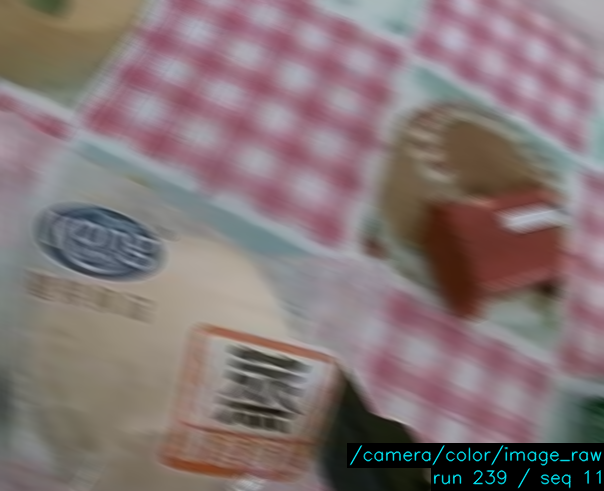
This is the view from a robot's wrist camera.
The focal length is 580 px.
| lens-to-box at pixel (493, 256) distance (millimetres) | 235 |
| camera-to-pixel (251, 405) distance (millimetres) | 92 |
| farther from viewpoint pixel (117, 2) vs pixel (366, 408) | pixel (117, 2) |
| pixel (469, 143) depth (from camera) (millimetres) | 286 |
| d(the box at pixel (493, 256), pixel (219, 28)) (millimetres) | 165 |
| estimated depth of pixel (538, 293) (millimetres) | 269 |
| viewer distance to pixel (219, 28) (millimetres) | 263 |
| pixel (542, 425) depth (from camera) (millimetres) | 245 |
